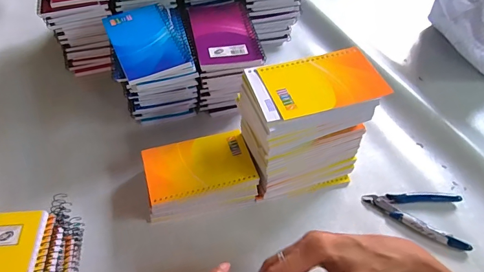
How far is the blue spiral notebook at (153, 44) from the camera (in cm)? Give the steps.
Opposite edges: (114, 55), (184, 36)
True size across the view ~ 9.5 cm
Size in the image = sqrt((184 - 114)**2 + (55 - 36)**2) = 73 px
Focal length ~ 360 px
Distance = focal length * true size / size in the image = 360 * 9.5 / 73 = 46.8 cm
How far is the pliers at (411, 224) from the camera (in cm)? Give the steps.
Opposite edges: (367, 194), (465, 251)
True size across the view ~ 14.0 cm
Size in the image = sqrt((465 - 367)**2 + (251 - 194)**2) = 113 px
Distance = focal length * true size / size in the image = 360 * 14.0 / 113 = 44.6 cm
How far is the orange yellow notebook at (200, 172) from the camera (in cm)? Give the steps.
Opposite edges: (145, 177), (251, 157)
True size across the view ~ 13.3 cm
Size in the image = sqrt((251 - 145)**2 + (177 - 157)**2) = 108 px
Distance = focal length * true size / size in the image = 360 * 13.3 / 108 = 44.3 cm
